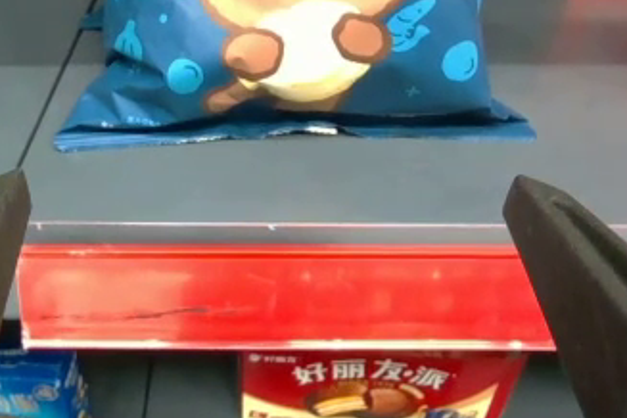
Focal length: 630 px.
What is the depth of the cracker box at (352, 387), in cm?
57.4
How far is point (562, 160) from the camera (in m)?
0.269
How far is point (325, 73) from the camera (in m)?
0.254
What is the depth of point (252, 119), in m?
0.286
